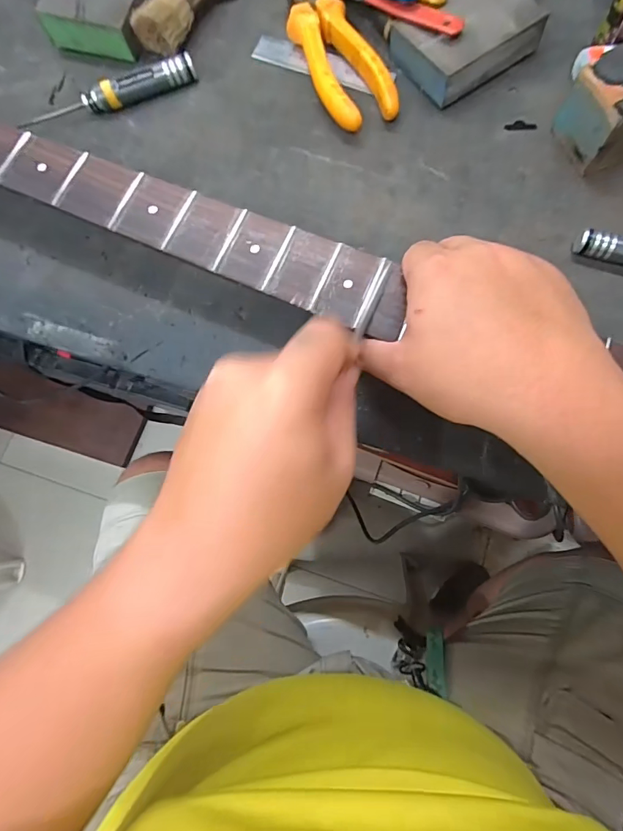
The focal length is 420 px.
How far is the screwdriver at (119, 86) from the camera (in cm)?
32.6
